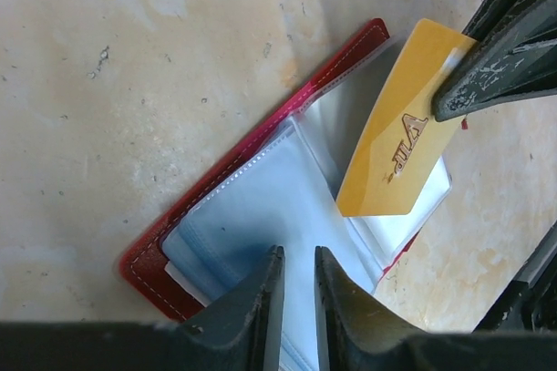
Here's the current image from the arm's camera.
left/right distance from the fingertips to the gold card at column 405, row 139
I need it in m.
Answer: Right by 0.046 m
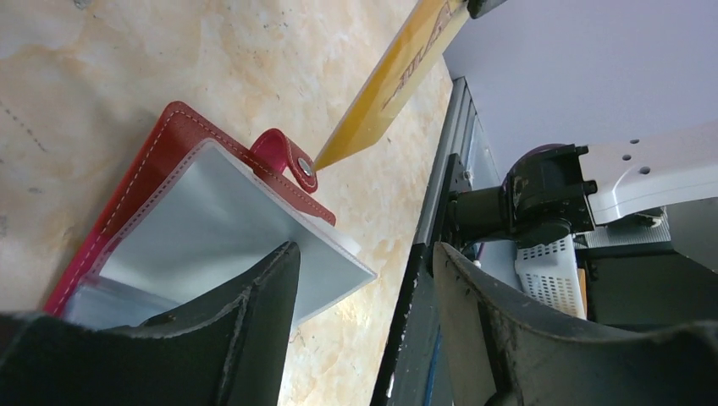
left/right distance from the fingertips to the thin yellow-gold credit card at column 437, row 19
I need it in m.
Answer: Right by 0.018 m
